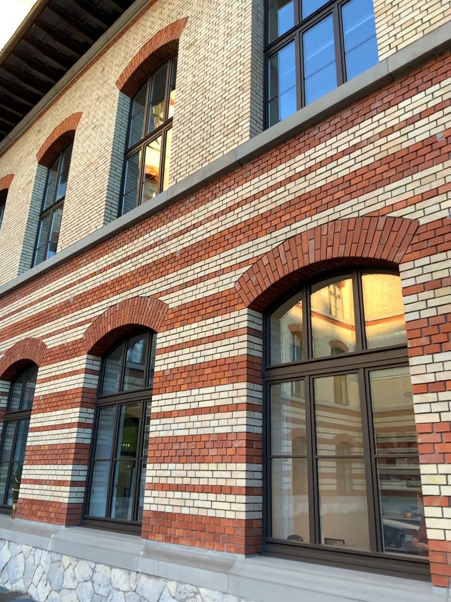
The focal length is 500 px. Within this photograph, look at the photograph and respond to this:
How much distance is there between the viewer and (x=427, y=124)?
168 inches

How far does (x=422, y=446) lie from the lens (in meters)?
3.56

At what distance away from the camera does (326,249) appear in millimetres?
4719

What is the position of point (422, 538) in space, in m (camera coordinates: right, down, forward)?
(1.38, 1.69, 3.46)

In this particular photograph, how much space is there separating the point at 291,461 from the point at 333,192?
102 inches

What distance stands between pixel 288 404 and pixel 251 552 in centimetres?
135

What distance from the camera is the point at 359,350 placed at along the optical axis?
4414 millimetres

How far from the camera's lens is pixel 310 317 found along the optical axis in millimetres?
4922

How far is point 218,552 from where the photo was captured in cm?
453

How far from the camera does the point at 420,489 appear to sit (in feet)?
11.5

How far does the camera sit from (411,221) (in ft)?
13.5

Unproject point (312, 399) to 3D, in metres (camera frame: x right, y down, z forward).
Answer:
(0.83, 1.00, 4.73)

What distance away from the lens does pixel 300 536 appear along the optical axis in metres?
4.36

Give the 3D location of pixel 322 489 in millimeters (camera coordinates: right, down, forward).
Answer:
(866, 1731, 4438)

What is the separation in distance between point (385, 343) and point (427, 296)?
64 centimetres
